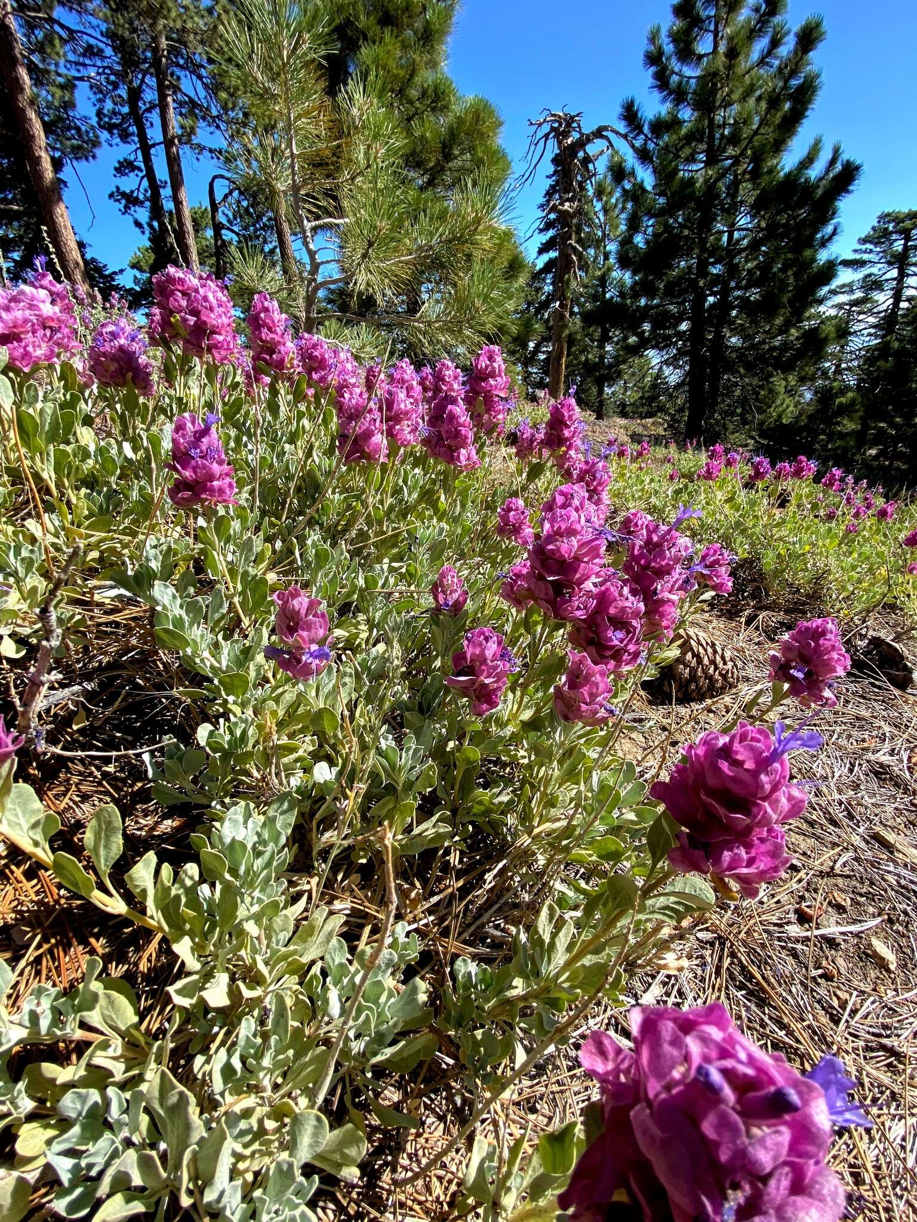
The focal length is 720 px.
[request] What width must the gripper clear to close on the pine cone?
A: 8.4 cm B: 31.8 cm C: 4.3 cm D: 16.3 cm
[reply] A
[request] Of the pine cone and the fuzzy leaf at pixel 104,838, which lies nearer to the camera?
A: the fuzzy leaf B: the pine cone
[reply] A
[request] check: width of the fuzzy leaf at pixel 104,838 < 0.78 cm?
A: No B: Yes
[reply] A
